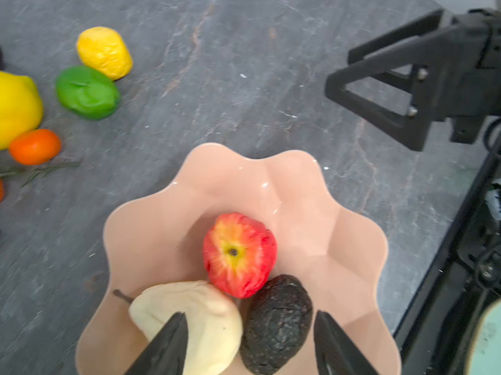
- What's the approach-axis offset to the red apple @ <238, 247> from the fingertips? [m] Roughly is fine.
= 0.09
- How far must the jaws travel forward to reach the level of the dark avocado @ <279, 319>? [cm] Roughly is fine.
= 7
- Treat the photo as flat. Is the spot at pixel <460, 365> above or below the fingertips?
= Below
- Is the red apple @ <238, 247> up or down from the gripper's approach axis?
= down
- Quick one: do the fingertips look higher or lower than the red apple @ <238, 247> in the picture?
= Lower
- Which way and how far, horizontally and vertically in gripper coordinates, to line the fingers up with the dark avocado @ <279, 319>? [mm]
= right: 24; down: 89
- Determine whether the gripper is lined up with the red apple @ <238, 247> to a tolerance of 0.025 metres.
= Nope
